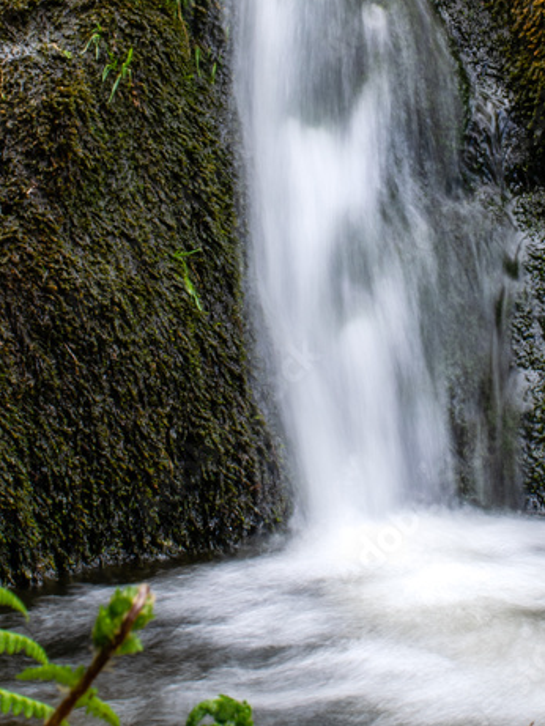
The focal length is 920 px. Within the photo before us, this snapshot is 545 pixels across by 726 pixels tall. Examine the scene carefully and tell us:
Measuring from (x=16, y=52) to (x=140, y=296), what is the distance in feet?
3.28

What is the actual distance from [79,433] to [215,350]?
0.56 m

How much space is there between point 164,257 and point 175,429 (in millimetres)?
616

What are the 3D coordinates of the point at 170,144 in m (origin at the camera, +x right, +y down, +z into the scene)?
(-0.39, -0.84, 3.46)

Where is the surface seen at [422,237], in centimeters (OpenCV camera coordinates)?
(62, -53, 373)

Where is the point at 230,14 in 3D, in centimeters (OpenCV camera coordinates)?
(-18, -149, 378)

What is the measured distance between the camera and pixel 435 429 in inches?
142

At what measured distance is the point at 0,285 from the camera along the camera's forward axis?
3.07 m

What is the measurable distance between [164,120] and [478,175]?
4.42ft

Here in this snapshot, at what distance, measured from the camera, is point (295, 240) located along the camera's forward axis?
3666 millimetres

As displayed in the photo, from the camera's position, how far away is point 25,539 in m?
3.04

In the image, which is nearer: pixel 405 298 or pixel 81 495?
pixel 81 495

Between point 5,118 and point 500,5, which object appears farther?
point 500,5

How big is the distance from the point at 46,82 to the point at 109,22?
369 millimetres

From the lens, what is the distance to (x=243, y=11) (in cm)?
382

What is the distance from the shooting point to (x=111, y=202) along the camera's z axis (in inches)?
129

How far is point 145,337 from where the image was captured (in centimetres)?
324

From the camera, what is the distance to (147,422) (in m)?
3.21

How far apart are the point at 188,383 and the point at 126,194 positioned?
72cm

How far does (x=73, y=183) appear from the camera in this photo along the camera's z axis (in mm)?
3219
